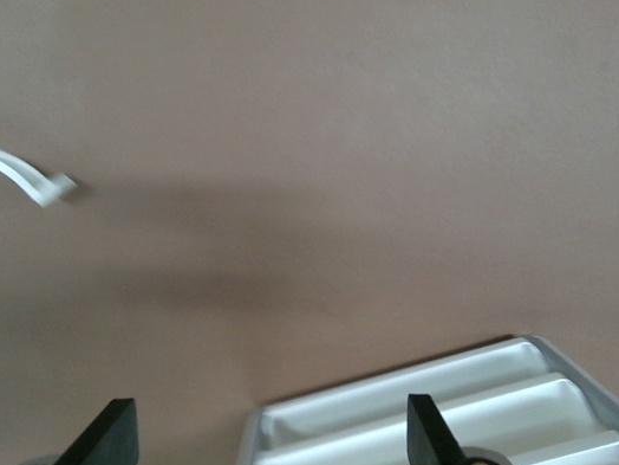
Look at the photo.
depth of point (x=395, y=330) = 0.432 m
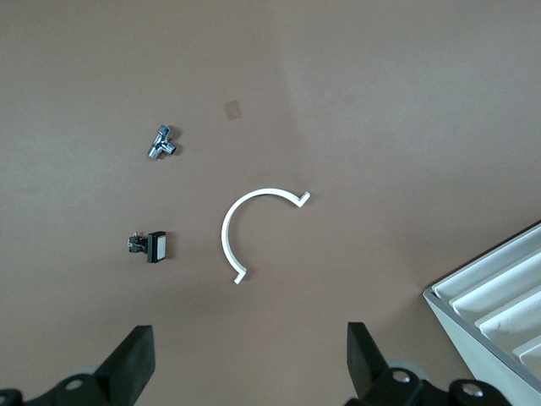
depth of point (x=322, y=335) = 0.591 m
